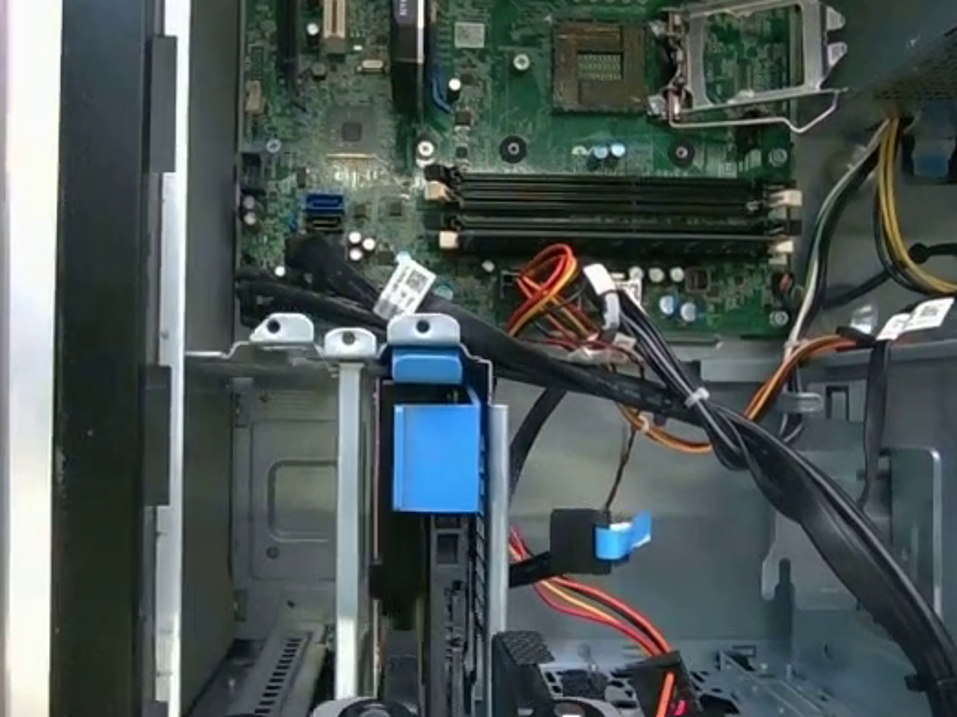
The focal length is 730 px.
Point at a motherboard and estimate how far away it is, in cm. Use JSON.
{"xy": [455, 98], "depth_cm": 31.4}
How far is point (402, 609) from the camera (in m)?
0.180
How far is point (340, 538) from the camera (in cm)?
17.9
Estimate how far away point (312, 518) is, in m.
0.328
